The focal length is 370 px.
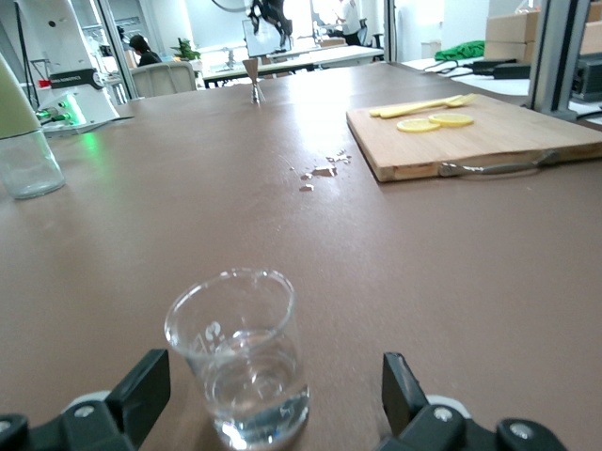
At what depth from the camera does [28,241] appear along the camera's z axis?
0.368 m

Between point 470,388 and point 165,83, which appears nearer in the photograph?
point 470,388

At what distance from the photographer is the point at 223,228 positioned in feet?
1.093

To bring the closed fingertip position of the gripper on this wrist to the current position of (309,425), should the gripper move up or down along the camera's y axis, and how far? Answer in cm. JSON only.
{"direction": "down", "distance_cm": 2.4}

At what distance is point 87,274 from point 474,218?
31.4cm

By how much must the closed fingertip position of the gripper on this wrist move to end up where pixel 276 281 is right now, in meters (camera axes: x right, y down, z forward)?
(-0.004, -0.031, 0.027)

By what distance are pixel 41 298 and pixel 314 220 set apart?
0.724 feet

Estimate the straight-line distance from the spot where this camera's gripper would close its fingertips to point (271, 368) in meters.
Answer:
0.009

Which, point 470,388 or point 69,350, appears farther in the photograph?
point 69,350

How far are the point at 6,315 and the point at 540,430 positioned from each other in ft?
1.041

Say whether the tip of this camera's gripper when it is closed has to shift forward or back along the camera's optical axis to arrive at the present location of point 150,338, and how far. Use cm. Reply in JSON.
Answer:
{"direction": "forward", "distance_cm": 5.1}

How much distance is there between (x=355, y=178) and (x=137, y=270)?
0.774 ft

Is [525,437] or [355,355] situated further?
[355,355]

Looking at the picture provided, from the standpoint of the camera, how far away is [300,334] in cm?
20.1

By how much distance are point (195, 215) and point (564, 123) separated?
1.412 ft

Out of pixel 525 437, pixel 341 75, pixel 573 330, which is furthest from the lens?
pixel 341 75

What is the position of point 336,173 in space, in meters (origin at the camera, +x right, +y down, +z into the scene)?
(0.038, -0.063, 0.424)

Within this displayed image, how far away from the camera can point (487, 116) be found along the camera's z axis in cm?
49.0

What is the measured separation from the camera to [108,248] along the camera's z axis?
1.082 ft

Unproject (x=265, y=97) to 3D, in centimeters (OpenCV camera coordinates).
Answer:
(-11.5, -39.7, 110.8)

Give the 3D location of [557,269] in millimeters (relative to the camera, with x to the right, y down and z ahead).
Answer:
(155, 26, 220)

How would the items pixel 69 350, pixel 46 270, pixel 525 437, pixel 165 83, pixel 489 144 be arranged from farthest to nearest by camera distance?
pixel 165 83 > pixel 489 144 > pixel 46 270 > pixel 69 350 > pixel 525 437

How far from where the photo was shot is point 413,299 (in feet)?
0.700

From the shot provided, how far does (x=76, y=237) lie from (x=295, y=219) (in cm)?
22.3

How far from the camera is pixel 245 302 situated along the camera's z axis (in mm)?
176

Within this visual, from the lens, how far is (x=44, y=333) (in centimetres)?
23.2

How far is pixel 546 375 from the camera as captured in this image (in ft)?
0.517
